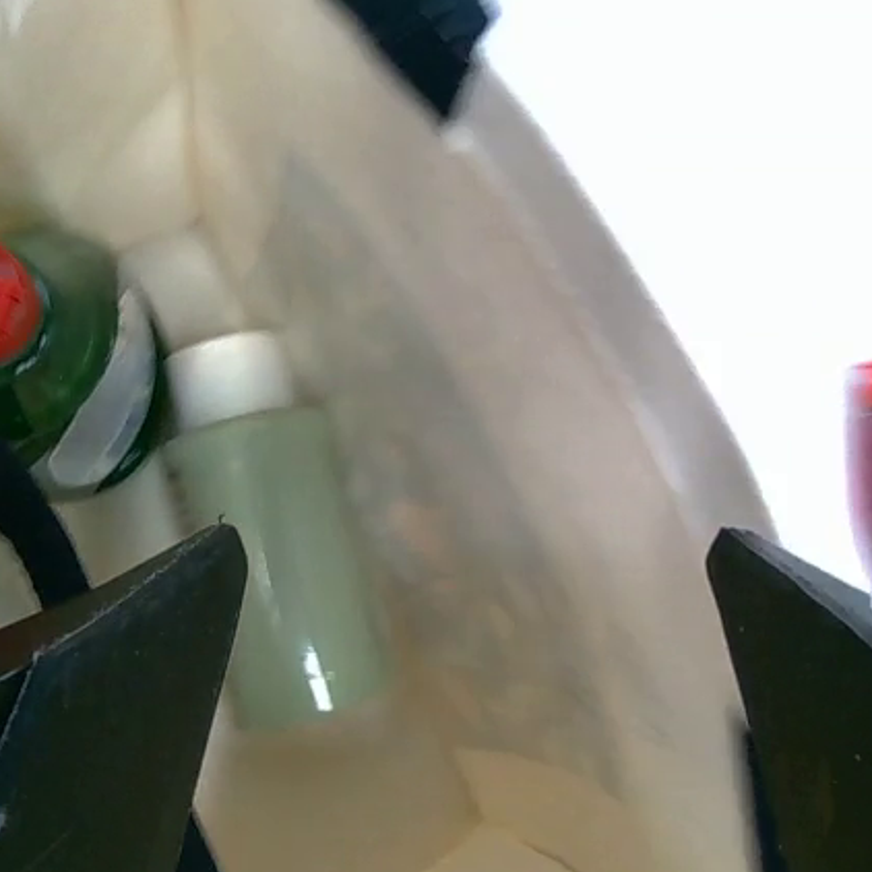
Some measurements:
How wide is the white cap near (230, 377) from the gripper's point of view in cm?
Around 4.6 cm, I'd say.
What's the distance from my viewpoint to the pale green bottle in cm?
Looks like 30.9 cm.
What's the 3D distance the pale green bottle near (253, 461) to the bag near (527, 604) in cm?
Around 12.1 cm.
